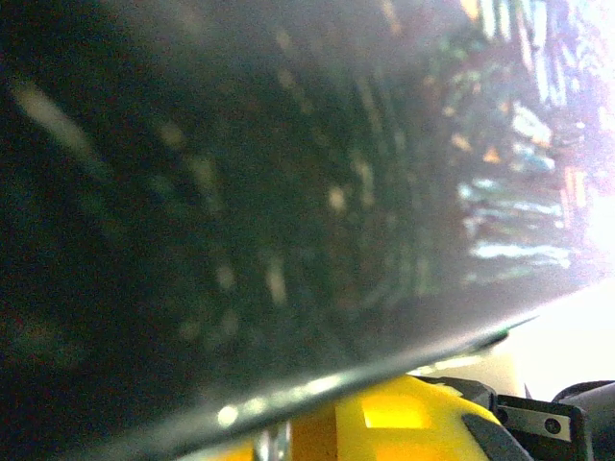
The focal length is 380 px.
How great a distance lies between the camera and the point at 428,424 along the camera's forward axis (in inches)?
2.41

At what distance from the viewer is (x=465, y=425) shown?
0.196 feet

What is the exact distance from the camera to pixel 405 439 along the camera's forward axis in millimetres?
59
